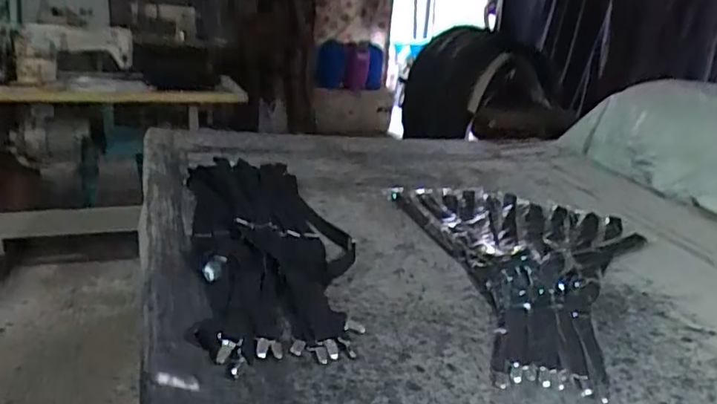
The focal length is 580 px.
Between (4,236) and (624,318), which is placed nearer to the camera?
(624,318)

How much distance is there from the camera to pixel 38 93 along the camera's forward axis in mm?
1871

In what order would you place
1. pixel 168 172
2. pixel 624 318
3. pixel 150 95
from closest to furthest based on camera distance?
pixel 624 318, pixel 168 172, pixel 150 95

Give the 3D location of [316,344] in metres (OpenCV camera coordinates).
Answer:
(-0.052, 0.178, 0.727)

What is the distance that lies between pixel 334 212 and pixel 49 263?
157.3 centimetres

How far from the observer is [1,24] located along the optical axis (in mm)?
1783

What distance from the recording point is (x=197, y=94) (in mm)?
2014

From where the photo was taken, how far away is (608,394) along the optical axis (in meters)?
0.71

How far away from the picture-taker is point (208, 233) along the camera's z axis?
94.6 cm

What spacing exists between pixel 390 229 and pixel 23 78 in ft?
4.78

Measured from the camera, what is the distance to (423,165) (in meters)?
1.55

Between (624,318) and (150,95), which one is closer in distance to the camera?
(624,318)

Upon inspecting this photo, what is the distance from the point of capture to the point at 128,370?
1787 mm

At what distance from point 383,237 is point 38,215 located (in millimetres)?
1656

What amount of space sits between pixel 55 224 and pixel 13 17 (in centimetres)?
82.3

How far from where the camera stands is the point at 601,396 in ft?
2.30

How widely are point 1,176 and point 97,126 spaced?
1.201 ft

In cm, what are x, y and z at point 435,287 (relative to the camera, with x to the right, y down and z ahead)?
(12.2, 13.6, 92.5)

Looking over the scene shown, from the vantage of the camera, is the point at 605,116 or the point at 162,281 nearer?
the point at 162,281

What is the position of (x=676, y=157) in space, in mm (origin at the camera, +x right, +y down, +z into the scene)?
(847, -120, 1548)

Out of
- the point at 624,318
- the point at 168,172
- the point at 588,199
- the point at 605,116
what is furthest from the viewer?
the point at 605,116

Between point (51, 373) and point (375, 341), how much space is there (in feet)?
4.67

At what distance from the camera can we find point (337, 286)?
892 millimetres
